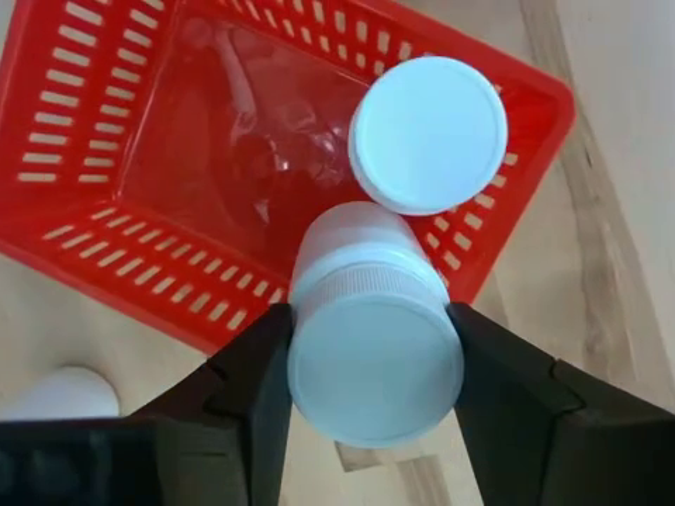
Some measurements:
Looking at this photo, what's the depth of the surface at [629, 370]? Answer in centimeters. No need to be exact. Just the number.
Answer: 19
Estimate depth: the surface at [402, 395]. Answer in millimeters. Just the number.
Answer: 90
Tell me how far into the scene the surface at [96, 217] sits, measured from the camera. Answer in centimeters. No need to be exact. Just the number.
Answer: 18
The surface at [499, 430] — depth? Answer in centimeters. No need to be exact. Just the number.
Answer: 8
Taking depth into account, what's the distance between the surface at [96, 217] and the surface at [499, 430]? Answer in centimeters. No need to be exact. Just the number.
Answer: 16
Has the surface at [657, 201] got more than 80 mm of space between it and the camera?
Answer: yes
